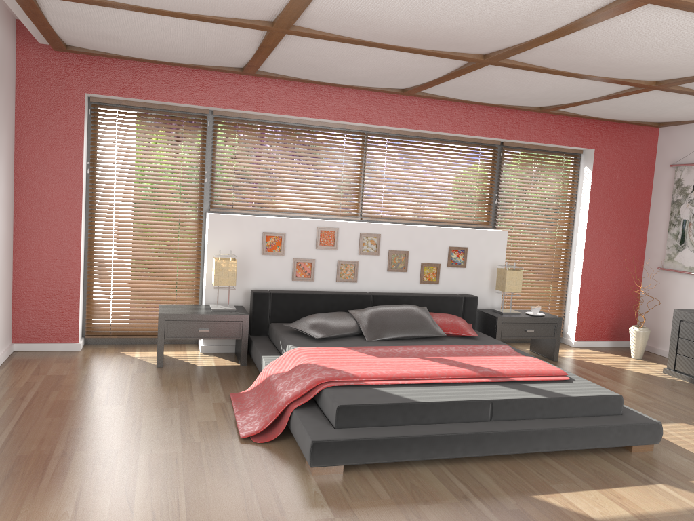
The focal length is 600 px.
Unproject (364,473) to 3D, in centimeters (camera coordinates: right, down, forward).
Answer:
(9, 109, 308)

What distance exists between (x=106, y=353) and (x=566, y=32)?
13.6ft

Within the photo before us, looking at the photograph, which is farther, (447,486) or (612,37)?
(612,37)

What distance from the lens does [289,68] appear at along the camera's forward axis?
4560 millimetres

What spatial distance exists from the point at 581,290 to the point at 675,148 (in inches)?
68.8

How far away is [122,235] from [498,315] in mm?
3466

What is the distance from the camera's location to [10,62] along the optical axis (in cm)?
449

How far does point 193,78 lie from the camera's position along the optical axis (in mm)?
5033

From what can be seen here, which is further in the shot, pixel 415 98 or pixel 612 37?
pixel 415 98

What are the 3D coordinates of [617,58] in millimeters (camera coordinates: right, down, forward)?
(1595, -1191, 3550)

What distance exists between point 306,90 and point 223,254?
1628 mm

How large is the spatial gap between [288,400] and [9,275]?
272 cm

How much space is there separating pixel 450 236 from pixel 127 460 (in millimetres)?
3667

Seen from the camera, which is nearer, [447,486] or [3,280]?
[447,486]

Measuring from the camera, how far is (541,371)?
3.97 metres

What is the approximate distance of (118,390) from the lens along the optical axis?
4087mm

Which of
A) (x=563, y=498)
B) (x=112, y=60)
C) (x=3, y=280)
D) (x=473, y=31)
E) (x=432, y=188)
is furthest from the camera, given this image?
(x=432, y=188)

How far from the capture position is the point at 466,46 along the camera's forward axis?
3.63 m

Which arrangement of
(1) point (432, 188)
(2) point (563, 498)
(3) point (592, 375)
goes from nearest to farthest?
(2) point (563, 498) → (3) point (592, 375) → (1) point (432, 188)

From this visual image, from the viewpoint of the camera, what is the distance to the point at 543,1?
2785 millimetres

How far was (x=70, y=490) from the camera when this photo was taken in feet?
8.89

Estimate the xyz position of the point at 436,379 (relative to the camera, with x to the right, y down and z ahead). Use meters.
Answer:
(0.55, 0.73, 3.69)

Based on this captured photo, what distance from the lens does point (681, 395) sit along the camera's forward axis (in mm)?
4879
